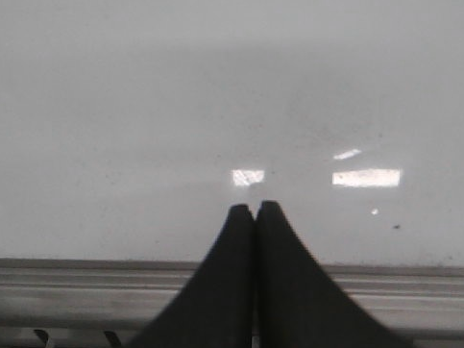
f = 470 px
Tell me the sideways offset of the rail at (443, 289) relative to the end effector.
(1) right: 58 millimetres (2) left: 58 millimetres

1

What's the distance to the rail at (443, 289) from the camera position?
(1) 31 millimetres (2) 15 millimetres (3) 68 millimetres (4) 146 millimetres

4

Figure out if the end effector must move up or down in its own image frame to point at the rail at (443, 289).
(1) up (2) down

2

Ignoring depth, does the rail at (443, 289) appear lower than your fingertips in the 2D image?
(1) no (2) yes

2

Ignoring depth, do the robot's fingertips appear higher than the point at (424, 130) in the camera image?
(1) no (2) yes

1

